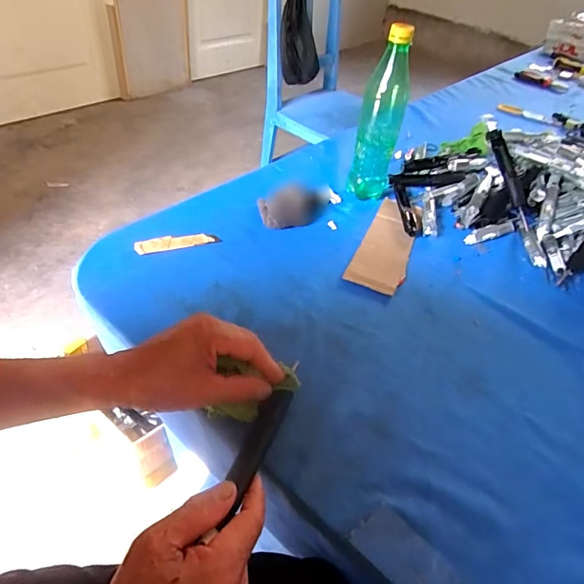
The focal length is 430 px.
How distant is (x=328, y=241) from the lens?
0.599 m

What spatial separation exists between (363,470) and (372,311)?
196 mm

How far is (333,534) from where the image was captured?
334 mm

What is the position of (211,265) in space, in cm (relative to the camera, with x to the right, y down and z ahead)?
(-10.1, -3.3, 54.4)

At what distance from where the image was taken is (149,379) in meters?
0.342

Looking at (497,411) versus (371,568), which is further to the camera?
(497,411)

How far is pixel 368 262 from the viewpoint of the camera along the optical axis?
56.5 cm

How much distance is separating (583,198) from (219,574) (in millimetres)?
692

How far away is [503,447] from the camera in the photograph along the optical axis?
398 millimetres

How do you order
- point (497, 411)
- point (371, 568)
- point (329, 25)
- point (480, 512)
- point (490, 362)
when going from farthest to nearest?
point (329, 25) → point (490, 362) → point (497, 411) → point (480, 512) → point (371, 568)

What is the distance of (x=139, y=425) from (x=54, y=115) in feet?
5.970

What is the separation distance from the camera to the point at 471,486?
1.215ft

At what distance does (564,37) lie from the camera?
154.5 cm

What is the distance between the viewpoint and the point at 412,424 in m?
0.409

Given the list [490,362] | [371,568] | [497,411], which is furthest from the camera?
[490,362]

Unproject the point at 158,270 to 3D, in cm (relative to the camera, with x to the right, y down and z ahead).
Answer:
(-16.2, -2.6, 52.5)

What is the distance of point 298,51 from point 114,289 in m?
1.208

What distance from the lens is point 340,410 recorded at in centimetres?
40.8

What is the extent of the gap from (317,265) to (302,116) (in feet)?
3.396

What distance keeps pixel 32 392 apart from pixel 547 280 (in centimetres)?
60.6

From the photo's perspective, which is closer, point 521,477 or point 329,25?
point 521,477

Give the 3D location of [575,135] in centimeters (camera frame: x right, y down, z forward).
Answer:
(63.5, -35.0, 96.9)

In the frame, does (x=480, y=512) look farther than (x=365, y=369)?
No
